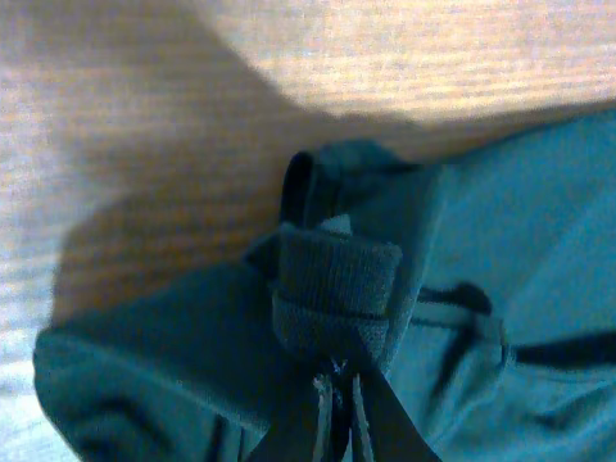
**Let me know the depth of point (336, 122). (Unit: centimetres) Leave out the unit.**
20.8

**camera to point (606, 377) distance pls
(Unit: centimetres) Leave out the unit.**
27.9

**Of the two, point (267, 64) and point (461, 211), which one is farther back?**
point (461, 211)

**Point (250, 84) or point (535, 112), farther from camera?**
point (535, 112)

